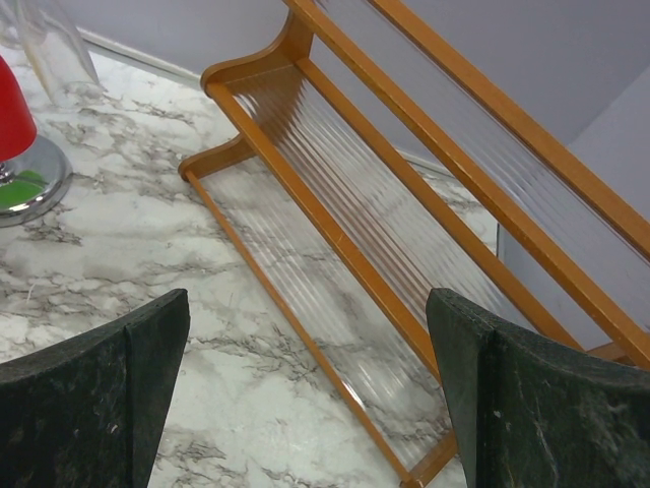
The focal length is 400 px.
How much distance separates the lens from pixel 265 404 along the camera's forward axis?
1.479 ft

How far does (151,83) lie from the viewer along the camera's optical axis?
2.150ft

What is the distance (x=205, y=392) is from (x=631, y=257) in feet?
1.38

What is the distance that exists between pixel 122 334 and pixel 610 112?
26.35 inches

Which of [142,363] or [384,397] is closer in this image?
[142,363]

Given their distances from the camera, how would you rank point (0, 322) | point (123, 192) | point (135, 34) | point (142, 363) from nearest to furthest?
point (142, 363) → point (0, 322) → point (123, 192) → point (135, 34)

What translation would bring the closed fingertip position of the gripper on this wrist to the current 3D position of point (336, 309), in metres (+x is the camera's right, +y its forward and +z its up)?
(0.020, 0.378, -0.065)

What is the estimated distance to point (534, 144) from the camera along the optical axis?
0.32m

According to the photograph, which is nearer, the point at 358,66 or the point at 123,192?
the point at 358,66

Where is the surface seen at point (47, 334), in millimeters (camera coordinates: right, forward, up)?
(-309, 436, -98)

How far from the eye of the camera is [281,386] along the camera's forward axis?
0.46 metres

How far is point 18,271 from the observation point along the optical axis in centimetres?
46.2

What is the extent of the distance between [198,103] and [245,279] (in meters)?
0.33

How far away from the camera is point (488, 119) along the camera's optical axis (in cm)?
34.7

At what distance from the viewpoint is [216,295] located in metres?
0.50

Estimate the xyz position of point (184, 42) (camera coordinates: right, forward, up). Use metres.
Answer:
(-0.236, 0.657, 0.337)

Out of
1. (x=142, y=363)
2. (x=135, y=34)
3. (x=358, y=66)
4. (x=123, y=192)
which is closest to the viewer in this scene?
(x=142, y=363)

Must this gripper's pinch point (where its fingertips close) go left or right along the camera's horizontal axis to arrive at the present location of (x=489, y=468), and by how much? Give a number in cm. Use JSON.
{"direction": "right", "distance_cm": 4.7}

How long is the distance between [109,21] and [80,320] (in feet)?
1.68

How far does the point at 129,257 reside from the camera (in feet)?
1.64

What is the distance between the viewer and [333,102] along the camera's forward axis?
488mm

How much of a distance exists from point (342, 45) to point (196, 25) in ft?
1.37

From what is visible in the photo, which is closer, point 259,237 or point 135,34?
point 259,237

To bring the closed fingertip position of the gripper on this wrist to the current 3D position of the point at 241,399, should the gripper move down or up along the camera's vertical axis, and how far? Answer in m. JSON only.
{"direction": "down", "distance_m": 0.154}

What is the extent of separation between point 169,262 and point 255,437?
0.776 feet

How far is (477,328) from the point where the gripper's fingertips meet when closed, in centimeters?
6.6

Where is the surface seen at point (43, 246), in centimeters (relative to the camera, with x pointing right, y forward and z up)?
(-34.6, 48.3, -0.1)
